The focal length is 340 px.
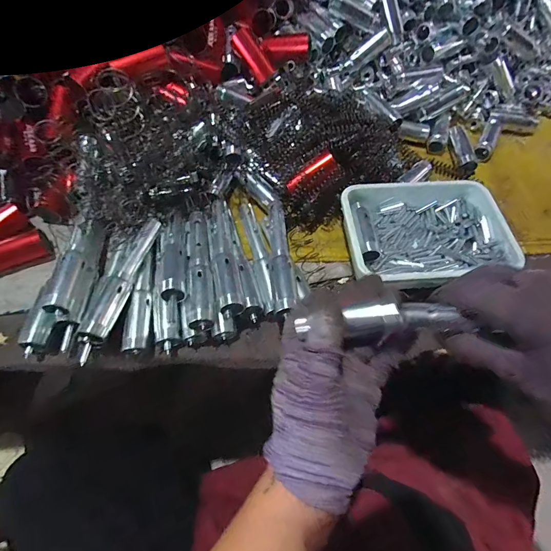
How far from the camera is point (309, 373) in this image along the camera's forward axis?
206mm

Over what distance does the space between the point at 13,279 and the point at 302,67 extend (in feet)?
1.468

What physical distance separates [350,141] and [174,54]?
0.229 m

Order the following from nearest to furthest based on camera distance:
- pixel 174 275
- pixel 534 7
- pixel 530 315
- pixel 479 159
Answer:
pixel 530 315 < pixel 174 275 < pixel 479 159 < pixel 534 7

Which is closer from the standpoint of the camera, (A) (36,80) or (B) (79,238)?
(B) (79,238)

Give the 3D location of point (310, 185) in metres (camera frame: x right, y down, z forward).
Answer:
(0.039, -0.100, 0.375)

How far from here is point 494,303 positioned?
191 mm

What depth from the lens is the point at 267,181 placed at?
1.350ft

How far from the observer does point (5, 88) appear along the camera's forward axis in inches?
14.86

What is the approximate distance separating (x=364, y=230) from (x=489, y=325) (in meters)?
0.189

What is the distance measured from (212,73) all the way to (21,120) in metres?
0.231

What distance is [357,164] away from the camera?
414 mm

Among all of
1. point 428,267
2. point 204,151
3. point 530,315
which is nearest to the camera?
point 530,315

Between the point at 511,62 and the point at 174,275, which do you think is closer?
the point at 174,275

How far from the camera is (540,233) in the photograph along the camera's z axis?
0.411 metres

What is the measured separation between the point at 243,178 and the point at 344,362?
0.266 m

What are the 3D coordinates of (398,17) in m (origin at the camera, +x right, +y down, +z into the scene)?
(0.171, -0.358, 0.467)

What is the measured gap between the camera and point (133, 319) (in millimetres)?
327

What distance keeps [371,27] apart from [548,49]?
0.941 ft

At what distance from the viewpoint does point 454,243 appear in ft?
1.253

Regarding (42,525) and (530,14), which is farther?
(530,14)

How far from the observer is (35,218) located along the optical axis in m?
0.398

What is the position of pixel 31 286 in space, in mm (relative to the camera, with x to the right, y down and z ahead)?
(-268, 12, 370)
